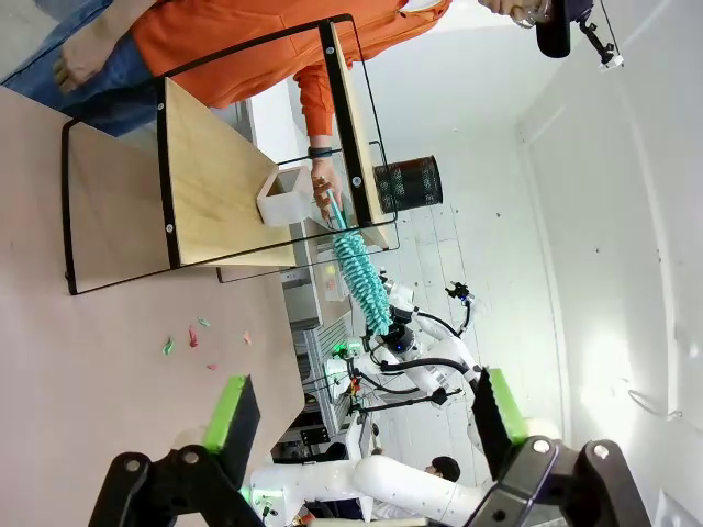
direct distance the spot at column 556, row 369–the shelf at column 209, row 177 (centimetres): 392
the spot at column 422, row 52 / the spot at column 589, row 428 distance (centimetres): 336
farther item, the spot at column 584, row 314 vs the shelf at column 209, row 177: spot at column 584, row 314
